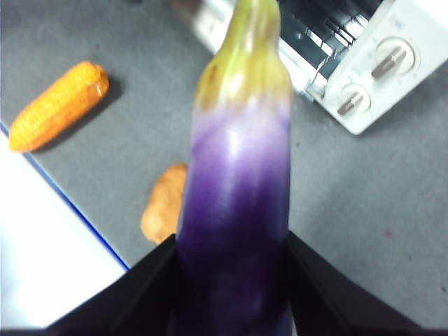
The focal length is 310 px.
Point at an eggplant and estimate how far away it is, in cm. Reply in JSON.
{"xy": [232, 232], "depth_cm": 8.7}
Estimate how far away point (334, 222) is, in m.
0.399
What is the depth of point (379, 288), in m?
0.380
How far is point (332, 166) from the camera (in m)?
0.423
